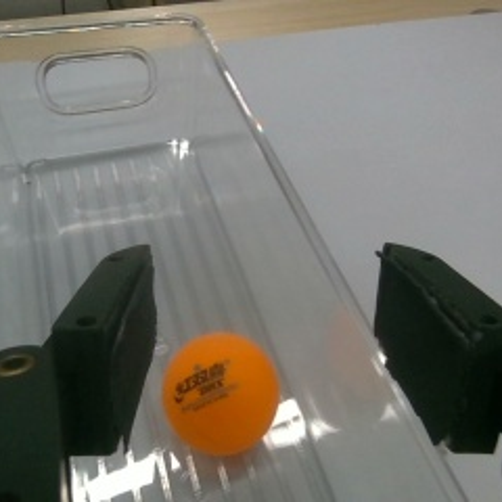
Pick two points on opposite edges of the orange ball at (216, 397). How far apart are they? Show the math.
True size ≈ 3.9 cm
Opposite edges: (179, 435), (262, 352)
Size in the image = sqrt((262 - 179)^2 + (435 - 352)^2) = 117 px
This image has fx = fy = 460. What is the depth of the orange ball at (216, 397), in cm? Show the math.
Depth = focal length * true size / size in the image = 460 * 3.9 / 117 = 15.3 cm
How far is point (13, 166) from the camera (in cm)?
23.8
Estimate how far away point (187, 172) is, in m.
0.25
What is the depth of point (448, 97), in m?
0.31
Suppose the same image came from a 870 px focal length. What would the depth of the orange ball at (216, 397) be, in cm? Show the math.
Depth = focal length * true size / size in the image = 870 * 3.9 / 117 = 29.0 cm
